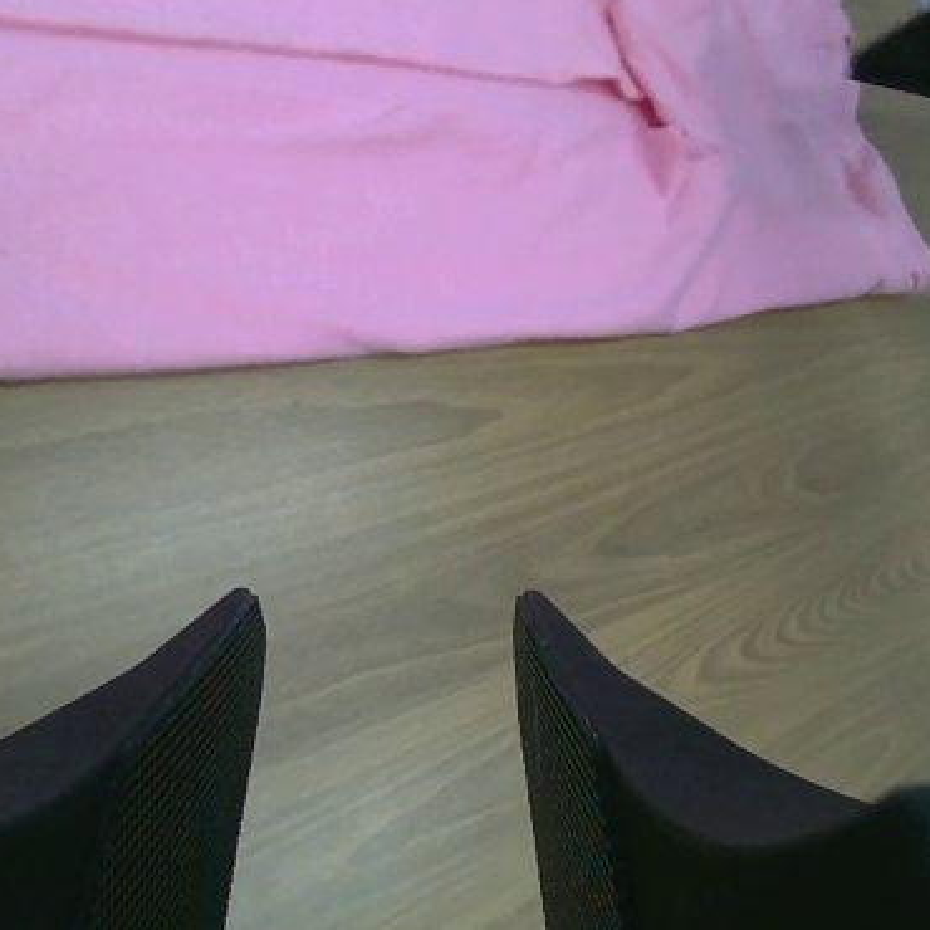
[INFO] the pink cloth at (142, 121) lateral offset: 3.4 inches left.
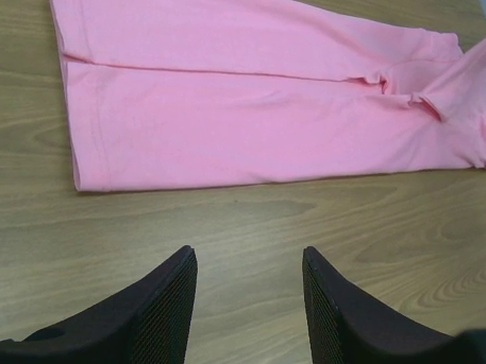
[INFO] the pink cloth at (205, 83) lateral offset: 2.0 inches left.
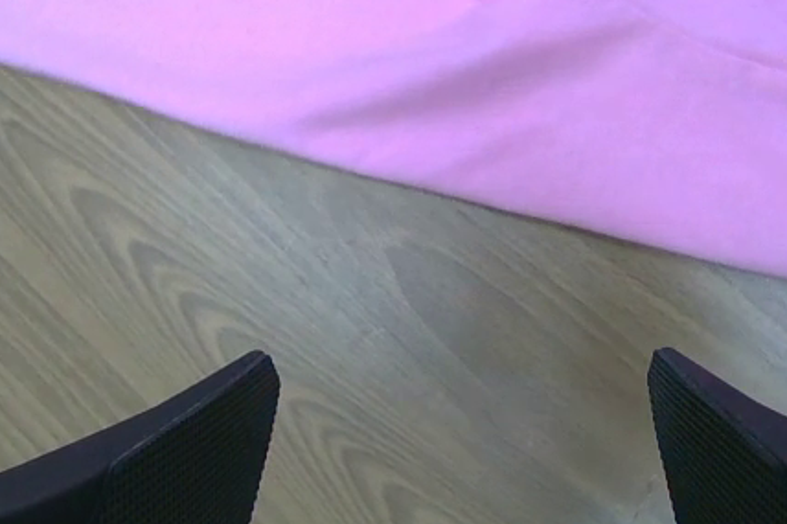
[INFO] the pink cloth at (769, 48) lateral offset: 3.7 inches right.
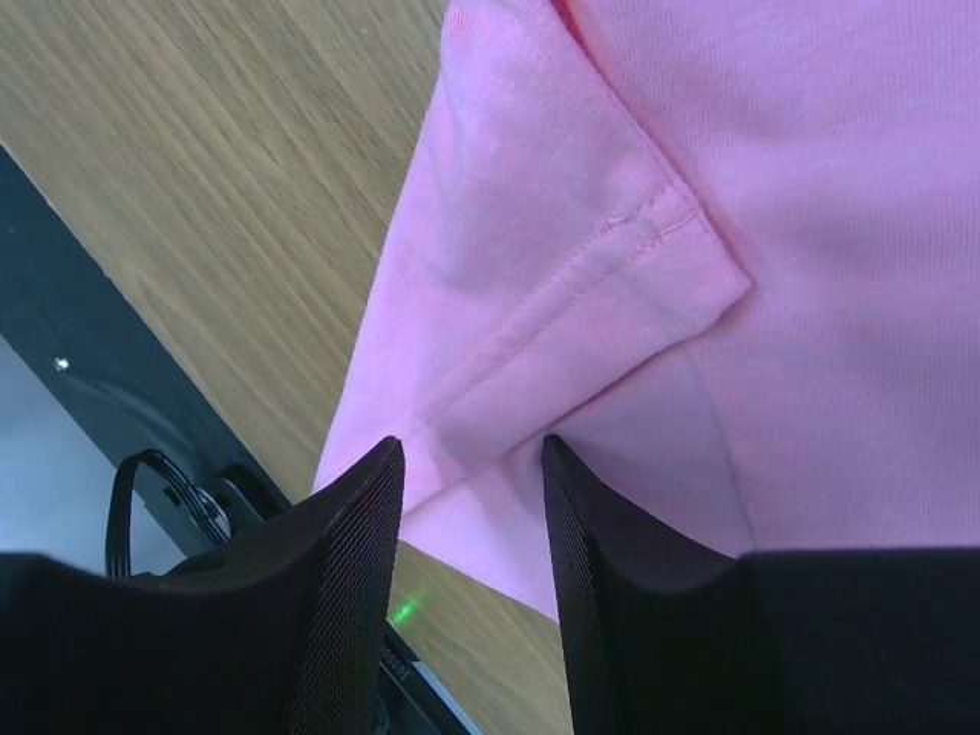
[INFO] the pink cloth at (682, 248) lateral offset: 1.6 inches right.
